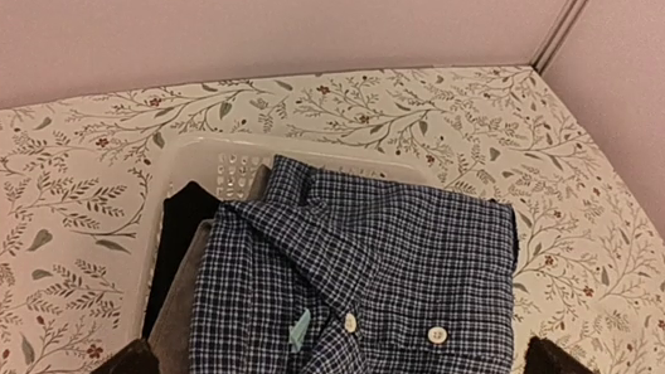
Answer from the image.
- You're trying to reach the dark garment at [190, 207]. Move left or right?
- Left
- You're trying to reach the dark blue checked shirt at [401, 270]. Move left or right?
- Right
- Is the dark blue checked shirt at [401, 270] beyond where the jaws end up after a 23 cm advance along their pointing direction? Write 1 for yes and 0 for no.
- 0
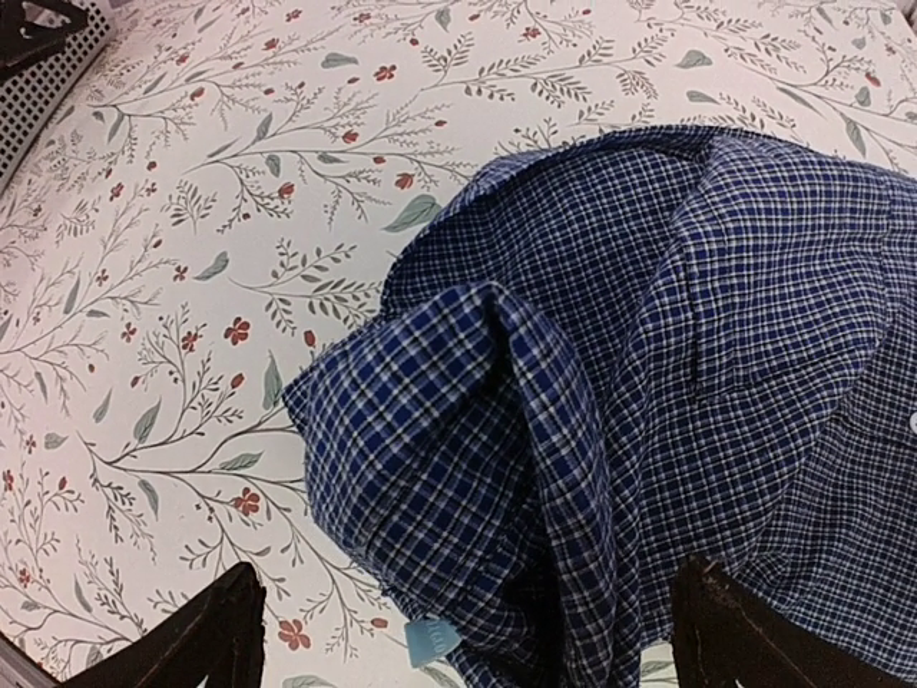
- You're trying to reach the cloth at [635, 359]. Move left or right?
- Right
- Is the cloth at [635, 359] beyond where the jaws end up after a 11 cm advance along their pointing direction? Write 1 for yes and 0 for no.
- 0
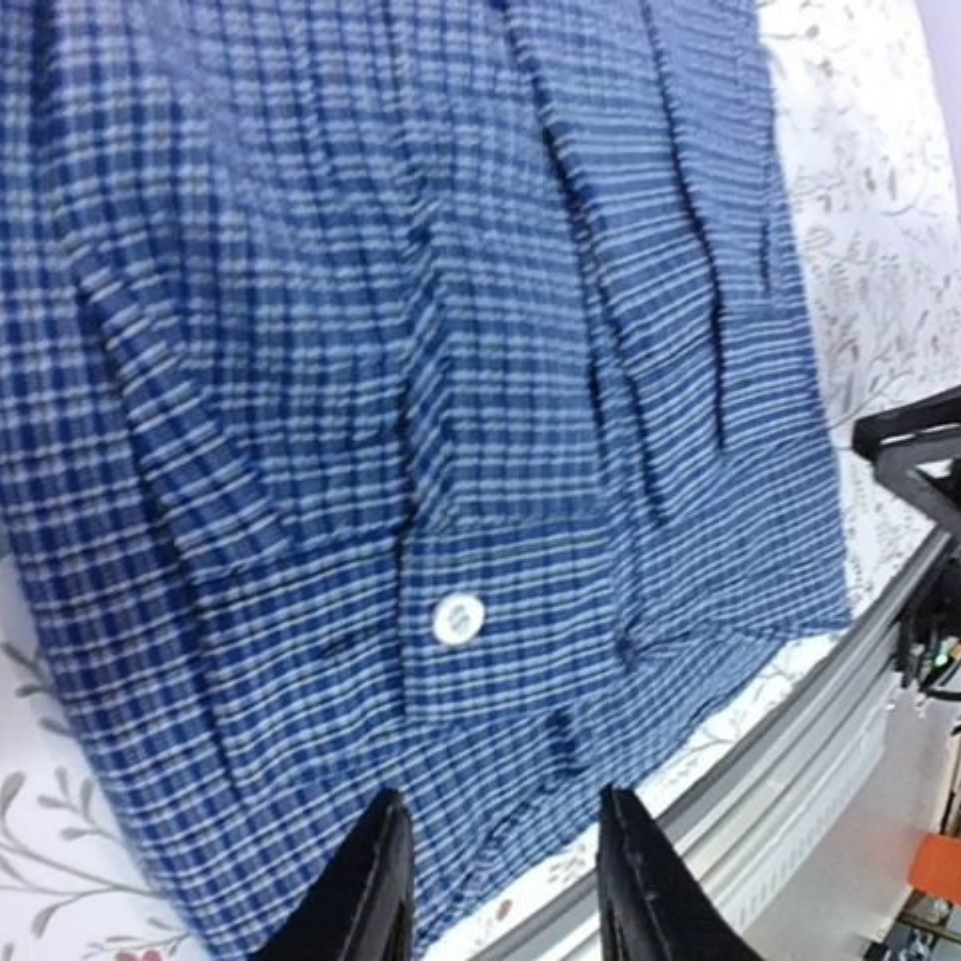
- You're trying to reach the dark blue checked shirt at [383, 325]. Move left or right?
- Left
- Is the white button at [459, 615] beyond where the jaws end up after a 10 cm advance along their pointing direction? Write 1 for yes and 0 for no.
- 0
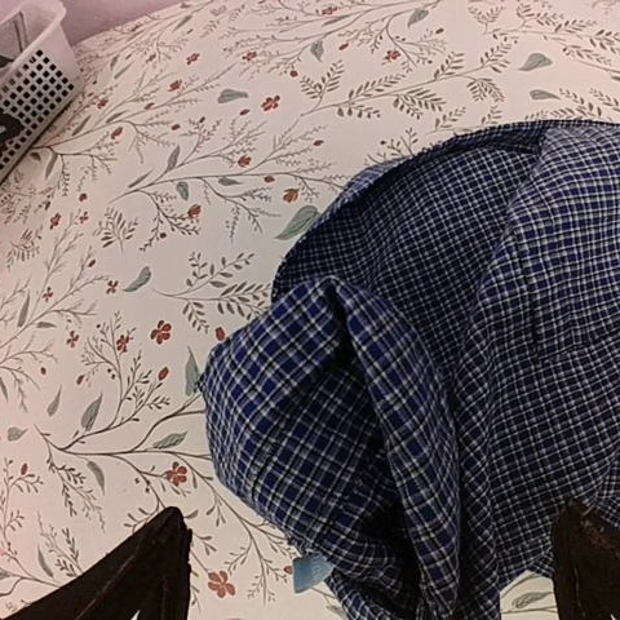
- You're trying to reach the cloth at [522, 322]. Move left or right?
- Right
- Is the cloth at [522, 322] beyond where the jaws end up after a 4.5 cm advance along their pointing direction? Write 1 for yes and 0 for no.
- 1
